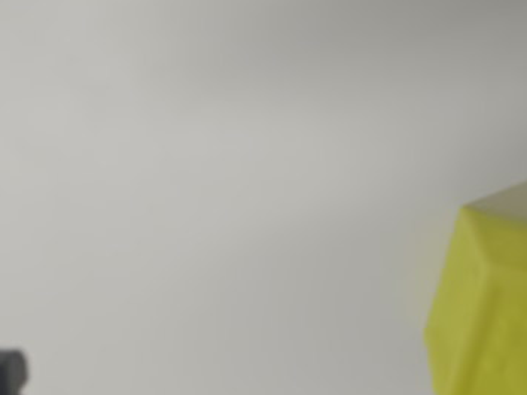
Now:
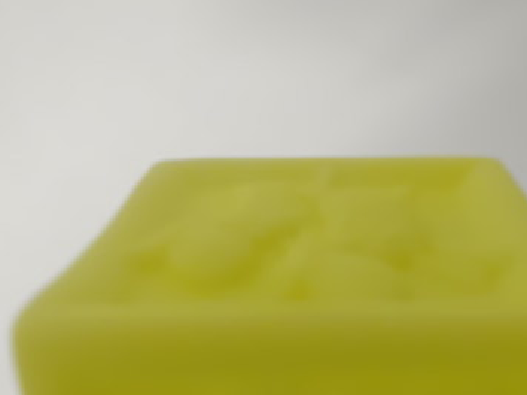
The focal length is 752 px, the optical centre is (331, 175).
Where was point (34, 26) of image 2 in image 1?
[148, 150]
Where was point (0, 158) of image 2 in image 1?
[58, 297]
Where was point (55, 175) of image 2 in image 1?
[123, 331]
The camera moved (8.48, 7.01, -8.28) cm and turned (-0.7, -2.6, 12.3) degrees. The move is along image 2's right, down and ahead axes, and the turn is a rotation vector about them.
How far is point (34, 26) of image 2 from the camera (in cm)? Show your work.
Same point in image 1: (148, 150)
Lens distortion: small
With the camera's turn undone = (148, 150) rotated by (0.7, 2.6, -12.3) degrees = (181, 177)
Disparity in y = 177 - 26 = 151 px
Pixels from centre = 177 - 175 = 2 px
Depth = (focal length × move down - pixels from centre × move ahead) / disparity = (752 × 7.01 - 2 × (-8.28)) / 151 = (5271.52 - (-16.56)) / 151 = 5288.08 / 151 = 35.0 cm
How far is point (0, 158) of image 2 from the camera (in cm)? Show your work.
Same point in image 1: (58, 297)
Lens distortion: small
With the camera's turn undone = (58, 297) rotated by (0.7, 2.6, -12.3) degrees = (127, 337)
Disparity in y = 337 - 158 = 179 px
Pixels from centre = 337 - 175 = 162 px
Depth = (focal length × move down - pixels from centre × move ahead) / disparity = (752 × 7.01 - 162 × (-8.28)) / 179 = (5271.52 - (-1341.36)) / 179 = 6612.88 / 179 = 36.9 cm
